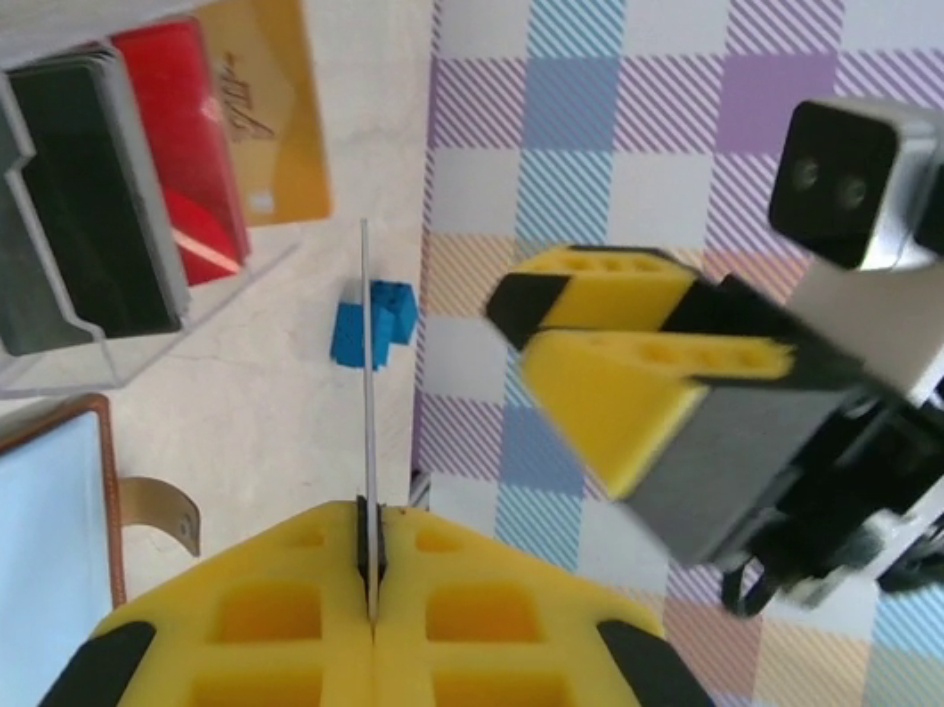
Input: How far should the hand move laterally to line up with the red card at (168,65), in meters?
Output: left: 0.061 m
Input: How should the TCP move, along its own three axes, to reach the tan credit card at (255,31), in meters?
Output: left: 0.039 m, then up: 0.045 m, then forward: 0.181 m
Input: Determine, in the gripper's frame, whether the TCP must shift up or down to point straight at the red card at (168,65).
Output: up
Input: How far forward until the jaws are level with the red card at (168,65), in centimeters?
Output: 15.1 cm
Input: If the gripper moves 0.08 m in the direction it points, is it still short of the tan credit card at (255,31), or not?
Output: yes
